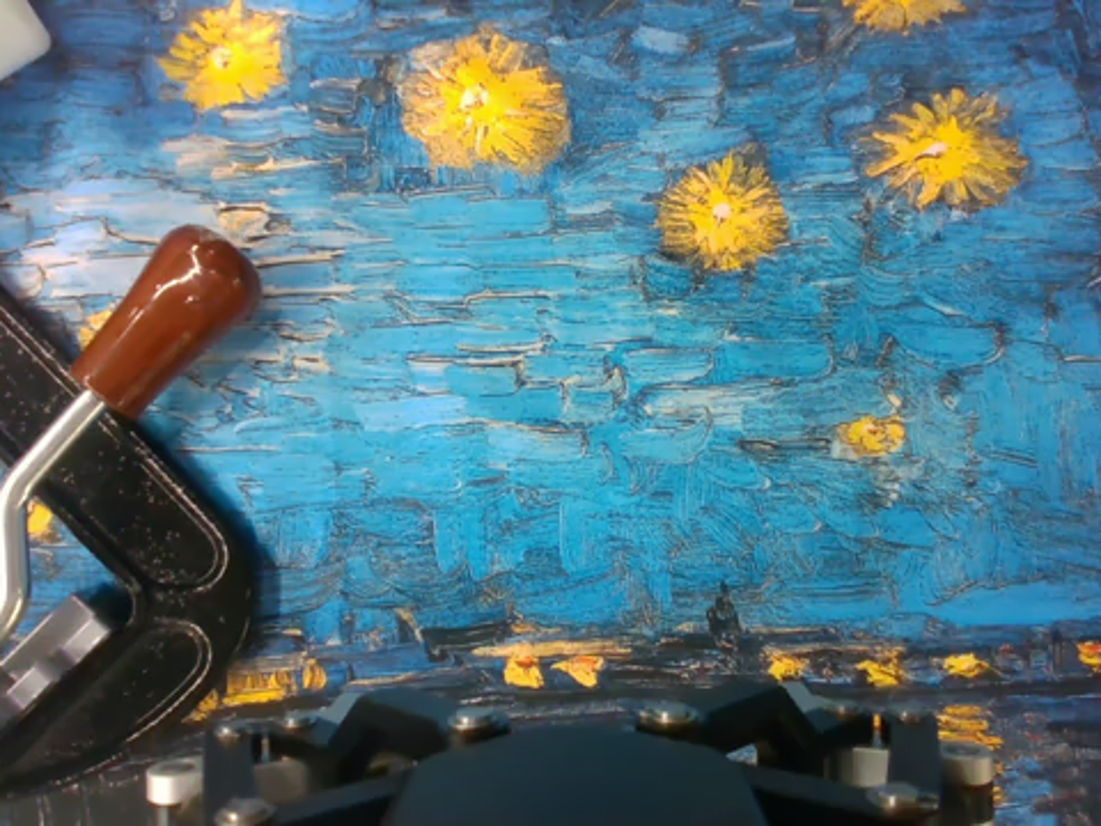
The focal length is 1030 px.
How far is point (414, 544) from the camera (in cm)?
41.9
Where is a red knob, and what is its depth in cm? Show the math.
Location: (196, 290)
Edge pixels: (105, 400), (230, 247)
Size in pixels = √((230 − 105)² + (400 − 247)²) = 198 px
True size ≈ 7.1 cm
Depth = focal length × true size / size in pixels = 1030 × 7.1 / 198 = 36.9 cm
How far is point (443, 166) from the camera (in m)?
0.421
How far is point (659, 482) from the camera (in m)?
0.421
